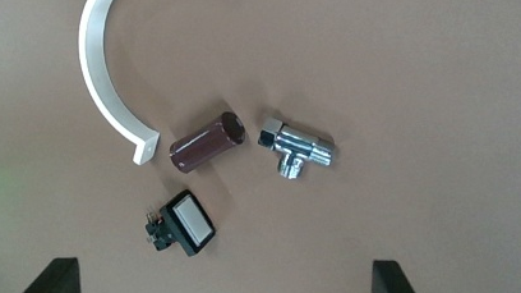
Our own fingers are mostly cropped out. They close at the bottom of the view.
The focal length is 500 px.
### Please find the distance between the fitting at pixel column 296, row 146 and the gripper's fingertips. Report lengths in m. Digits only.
0.225

